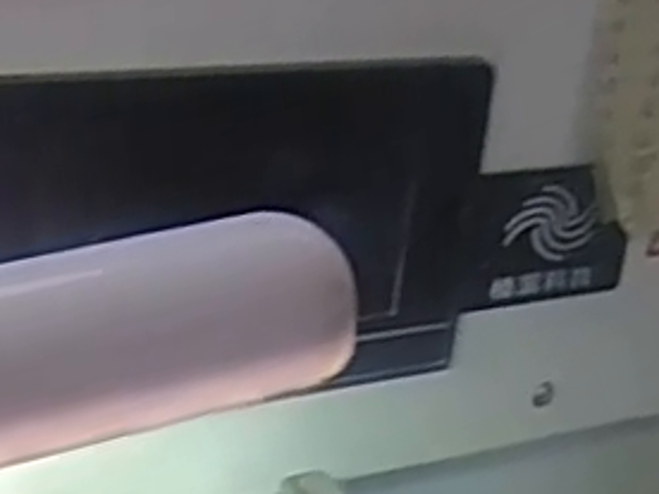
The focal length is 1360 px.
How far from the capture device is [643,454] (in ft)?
1.626

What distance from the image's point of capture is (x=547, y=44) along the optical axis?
347mm

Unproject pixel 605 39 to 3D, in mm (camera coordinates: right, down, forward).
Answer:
(72, -55, 357)

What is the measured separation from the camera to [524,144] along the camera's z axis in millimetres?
355

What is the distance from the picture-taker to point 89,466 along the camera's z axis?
340 millimetres

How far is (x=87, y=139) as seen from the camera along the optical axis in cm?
30.5

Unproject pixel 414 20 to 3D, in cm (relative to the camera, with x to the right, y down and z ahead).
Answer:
(2.0, -5.5, 32.8)

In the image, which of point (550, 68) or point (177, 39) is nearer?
point (177, 39)

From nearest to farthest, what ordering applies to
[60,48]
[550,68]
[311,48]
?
[60,48]
[311,48]
[550,68]

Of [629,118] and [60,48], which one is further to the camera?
[629,118]

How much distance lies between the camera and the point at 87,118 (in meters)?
0.304

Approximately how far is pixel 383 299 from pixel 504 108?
0.058 m

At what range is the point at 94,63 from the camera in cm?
28.8

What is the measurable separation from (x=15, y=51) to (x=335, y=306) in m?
0.135

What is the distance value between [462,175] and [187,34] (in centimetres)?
8.6

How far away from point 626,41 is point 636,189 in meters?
0.044

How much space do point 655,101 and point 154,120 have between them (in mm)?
142

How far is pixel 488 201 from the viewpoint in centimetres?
35.8

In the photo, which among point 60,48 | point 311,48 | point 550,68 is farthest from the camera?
point 550,68

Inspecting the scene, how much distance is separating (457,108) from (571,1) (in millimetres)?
41

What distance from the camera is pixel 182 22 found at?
11.78 inches

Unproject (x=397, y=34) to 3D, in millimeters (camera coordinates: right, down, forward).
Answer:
(16, -52, 329)
